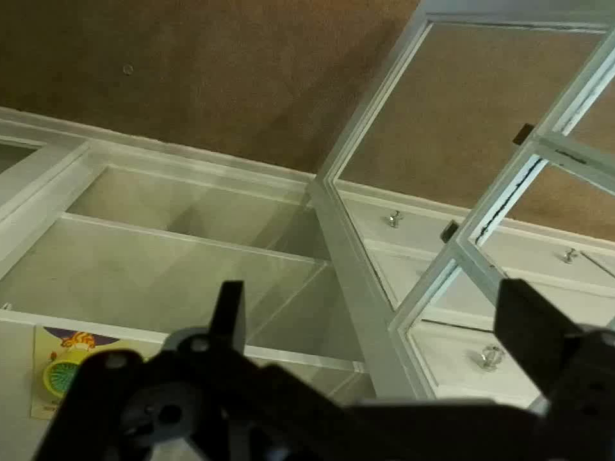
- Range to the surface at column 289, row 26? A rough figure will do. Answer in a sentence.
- The depth of the surface at column 289, row 26 is 101 cm.
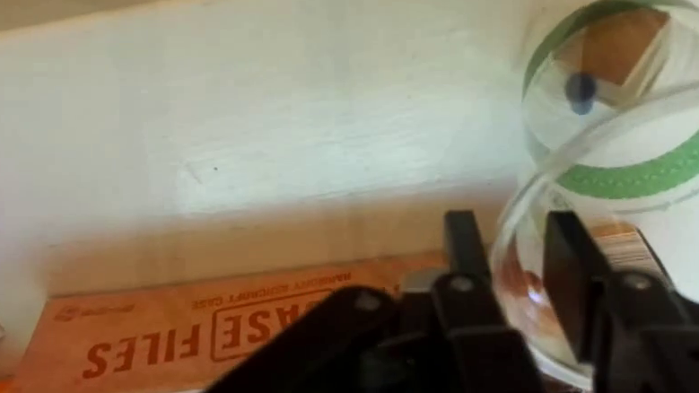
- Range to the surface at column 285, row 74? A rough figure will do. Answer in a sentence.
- The depth of the surface at column 285, row 74 is 23 cm.
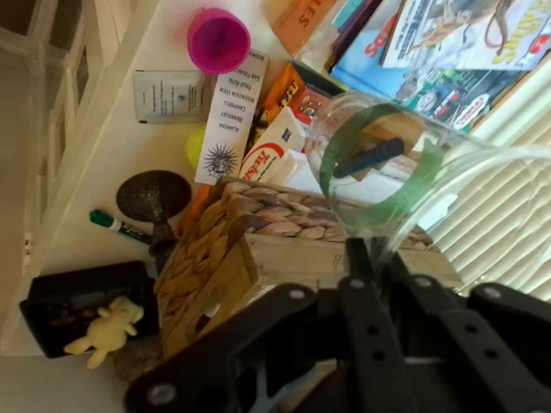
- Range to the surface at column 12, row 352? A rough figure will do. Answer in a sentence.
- The depth of the surface at column 12, row 352 is 74 cm.
